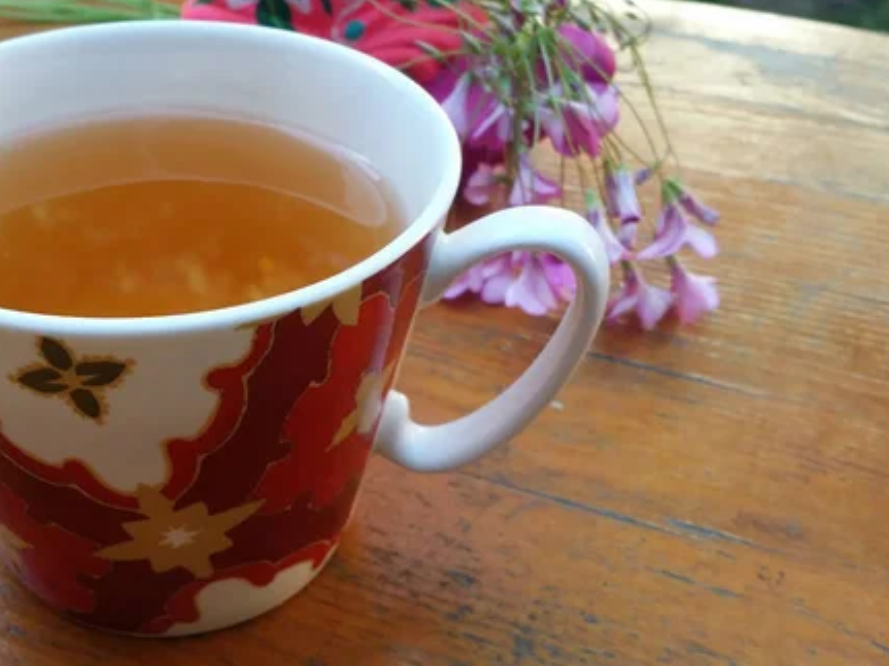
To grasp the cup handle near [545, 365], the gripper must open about 2.4 centimetres.
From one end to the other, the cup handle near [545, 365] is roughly 4.2 centimetres.
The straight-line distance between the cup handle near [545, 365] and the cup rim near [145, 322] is 7.0 centimetres.
